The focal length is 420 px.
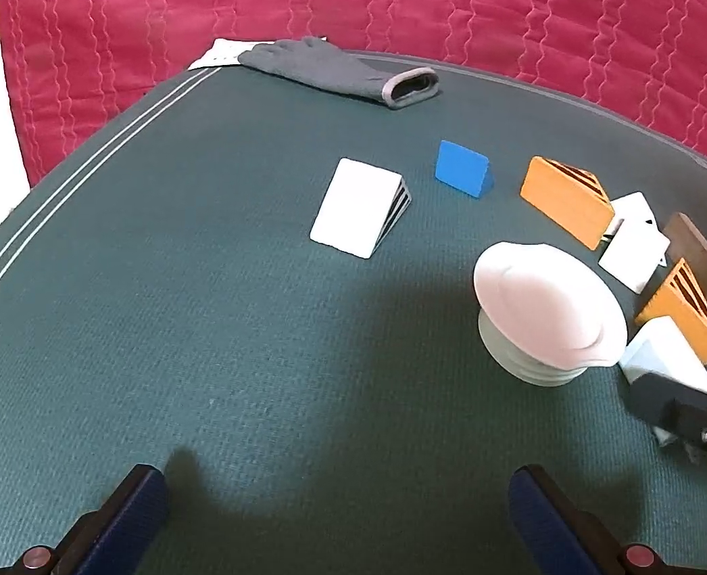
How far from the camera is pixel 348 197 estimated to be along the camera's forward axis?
0.593 ft

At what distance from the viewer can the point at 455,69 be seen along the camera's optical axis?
447mm

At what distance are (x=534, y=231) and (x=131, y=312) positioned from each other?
0.199 meters

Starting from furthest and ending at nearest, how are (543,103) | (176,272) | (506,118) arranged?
(543,103) → (506,118) → (176,272)

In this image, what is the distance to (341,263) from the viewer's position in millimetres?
175

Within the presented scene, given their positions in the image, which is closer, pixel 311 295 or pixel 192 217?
pixel 311 295

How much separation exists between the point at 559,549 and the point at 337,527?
0.059 m

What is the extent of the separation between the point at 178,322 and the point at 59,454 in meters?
0.066

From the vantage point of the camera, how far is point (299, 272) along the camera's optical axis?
170 mm

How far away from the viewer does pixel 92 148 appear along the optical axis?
254 millimetres

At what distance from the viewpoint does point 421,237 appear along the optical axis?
194mm

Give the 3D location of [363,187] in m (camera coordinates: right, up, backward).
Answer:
(0.005, 0.044, -0.180)

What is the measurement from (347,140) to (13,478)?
10.14 inches

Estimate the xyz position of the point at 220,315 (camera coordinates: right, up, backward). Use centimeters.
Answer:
(-5.0, -1.0, -15.0)

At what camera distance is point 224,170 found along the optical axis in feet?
0.749

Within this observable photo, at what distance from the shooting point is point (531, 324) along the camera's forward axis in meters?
0.135

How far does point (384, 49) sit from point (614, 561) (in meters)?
0.545

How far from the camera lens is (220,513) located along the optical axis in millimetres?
99

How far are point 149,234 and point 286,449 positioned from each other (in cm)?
12.7

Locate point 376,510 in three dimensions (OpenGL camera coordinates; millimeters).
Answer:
(7, -62, -104)

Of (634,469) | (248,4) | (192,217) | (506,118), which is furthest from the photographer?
(248,4)

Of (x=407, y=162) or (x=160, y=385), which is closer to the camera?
(x=160, y=385)
